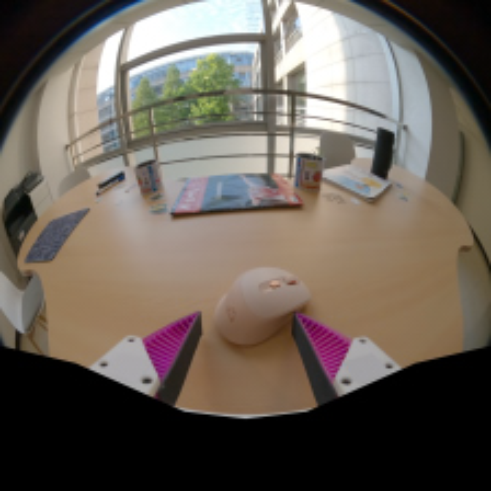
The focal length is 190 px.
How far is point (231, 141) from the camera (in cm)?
162.9
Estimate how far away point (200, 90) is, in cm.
129.0
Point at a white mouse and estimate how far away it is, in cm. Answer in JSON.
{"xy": [259, 303], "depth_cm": 17.9}
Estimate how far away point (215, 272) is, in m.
0.262
